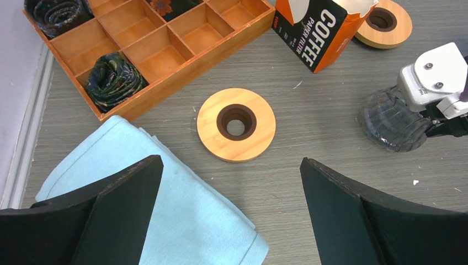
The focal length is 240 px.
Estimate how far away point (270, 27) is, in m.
0.463
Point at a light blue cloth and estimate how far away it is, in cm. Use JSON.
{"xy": [202, 233], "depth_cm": 28.2}
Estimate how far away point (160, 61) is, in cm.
42.3
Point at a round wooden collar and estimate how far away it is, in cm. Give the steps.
Location: (233, 104)
Opposite edges: (197, 124), (275, 124)
Span in pixels = 275 - 197 = 78 px
Physical span ≈ 11.9 cm
Depth = focal length × physical span / span in pixels = 240 × 11.9 / 78 = 36.6 cm
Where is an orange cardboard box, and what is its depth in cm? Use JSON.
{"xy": [315, 24], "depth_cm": 36.5}
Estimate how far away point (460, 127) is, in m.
0.234
